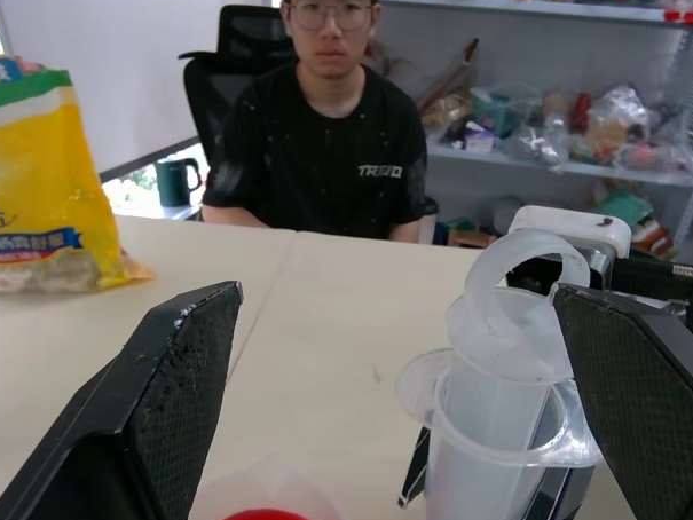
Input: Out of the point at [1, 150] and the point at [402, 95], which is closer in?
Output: The point at [1, 150].
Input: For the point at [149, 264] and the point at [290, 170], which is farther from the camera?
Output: The point at [290, 170].
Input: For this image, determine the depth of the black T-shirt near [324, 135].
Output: ~91.0 centimetres.
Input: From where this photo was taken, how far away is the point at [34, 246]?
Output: ~46.8 centimetres.
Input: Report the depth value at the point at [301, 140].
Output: ~91.1 centimetres.
